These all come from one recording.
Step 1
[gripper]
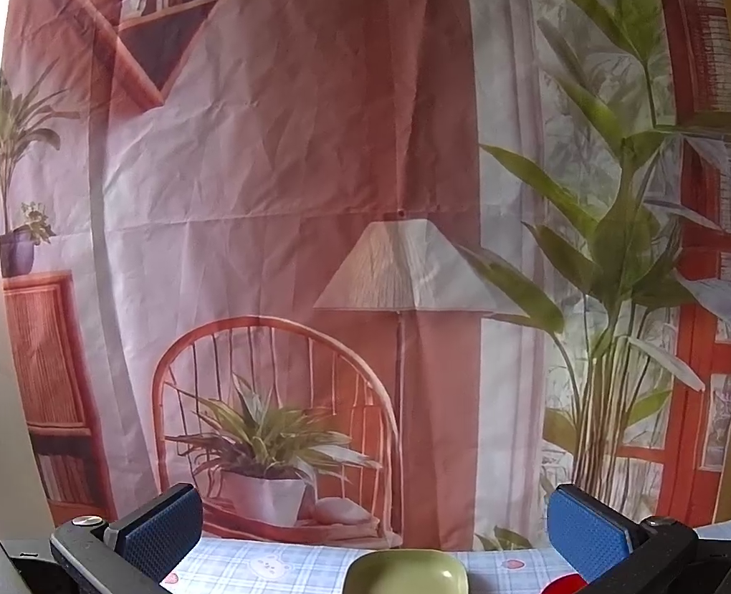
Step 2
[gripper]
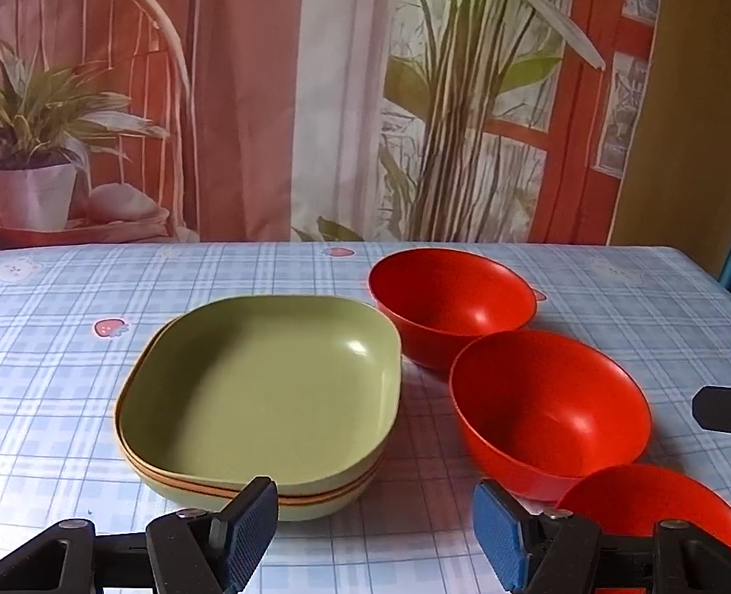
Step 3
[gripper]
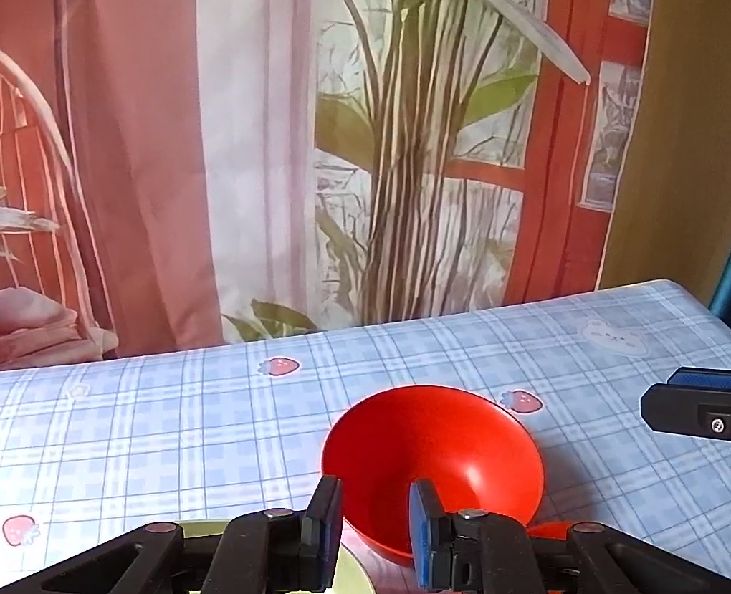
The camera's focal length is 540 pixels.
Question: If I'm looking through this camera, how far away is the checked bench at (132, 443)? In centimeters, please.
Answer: 31.2 cm

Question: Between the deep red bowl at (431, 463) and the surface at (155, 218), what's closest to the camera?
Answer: the deep red bowl at (431, 463)

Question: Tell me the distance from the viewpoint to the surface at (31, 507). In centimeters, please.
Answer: 26.0 cm

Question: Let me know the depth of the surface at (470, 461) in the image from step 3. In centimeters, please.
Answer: 29.4 cm

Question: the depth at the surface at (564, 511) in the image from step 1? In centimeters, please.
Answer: 12.2 cm

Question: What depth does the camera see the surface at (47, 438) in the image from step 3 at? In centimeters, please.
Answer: 30.9 cm

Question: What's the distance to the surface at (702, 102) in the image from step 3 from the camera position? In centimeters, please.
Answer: 44.0 cm

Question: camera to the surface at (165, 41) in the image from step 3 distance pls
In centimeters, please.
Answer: 34.3 cm

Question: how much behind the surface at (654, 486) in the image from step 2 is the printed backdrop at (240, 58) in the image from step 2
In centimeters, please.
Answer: 27.8 cm

